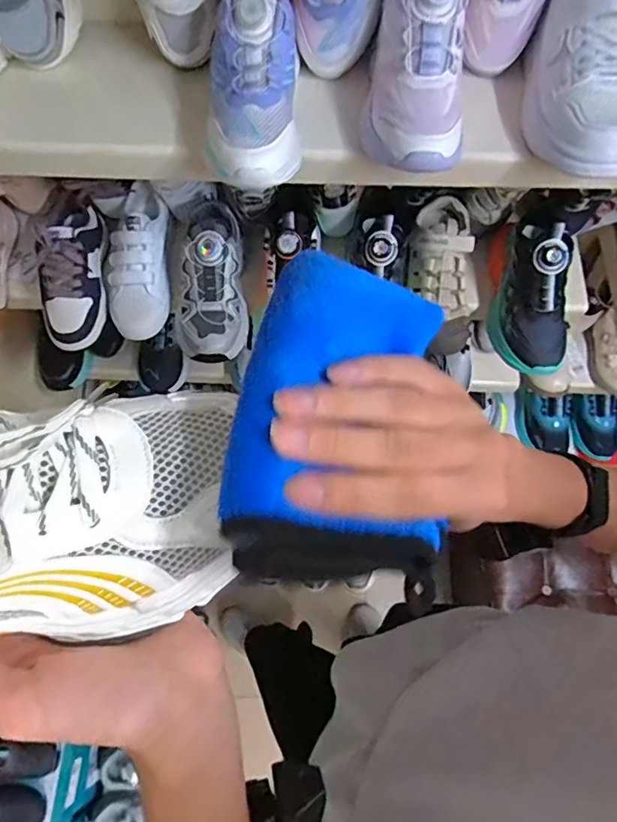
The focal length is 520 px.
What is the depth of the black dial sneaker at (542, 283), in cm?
72.4
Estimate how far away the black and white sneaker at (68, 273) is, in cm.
75.1
